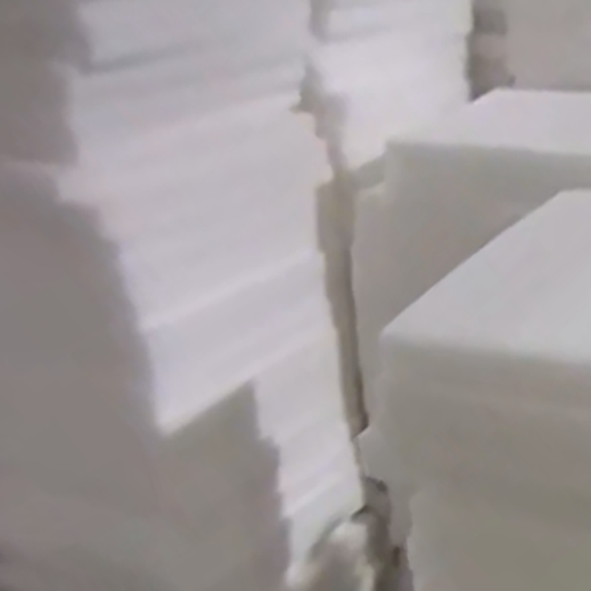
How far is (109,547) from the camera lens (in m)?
1.22

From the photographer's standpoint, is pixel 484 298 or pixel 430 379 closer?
pixel 430 379

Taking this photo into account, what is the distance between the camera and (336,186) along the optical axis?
1.21 m

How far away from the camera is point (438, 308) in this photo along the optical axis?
2.196ft

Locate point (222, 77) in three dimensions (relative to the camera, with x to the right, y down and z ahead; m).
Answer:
(-0.070, -0.213, 1.083)

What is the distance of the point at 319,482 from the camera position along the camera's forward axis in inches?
48.04

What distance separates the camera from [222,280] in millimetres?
1116

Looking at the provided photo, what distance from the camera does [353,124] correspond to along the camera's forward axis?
4.002 feet

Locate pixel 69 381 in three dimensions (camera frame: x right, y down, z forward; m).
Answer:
(-0.241, 0.095, 1.148)

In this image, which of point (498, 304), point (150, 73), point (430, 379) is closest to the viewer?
point (430, 379)

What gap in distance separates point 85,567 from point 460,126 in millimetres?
696

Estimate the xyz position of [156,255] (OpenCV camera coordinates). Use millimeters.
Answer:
(-133, -36, 1039)

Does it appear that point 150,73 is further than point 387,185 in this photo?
No

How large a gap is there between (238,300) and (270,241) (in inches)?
2.99

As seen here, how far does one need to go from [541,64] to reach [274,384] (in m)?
0.62

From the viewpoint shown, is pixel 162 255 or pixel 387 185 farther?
pixel 387 185

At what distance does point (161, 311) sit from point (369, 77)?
0.40 meters

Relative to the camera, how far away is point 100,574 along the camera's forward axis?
1.24 m

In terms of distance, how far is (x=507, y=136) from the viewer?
4.204 feet

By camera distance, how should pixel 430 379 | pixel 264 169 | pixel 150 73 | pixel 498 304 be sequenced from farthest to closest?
pixel 264 169 > pixel 150 73 > pixel 498 304 > pixel 430 379

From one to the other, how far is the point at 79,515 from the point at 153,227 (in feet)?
1.29

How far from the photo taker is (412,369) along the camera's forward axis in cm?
61.1

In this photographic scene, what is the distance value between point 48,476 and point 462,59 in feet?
2.57
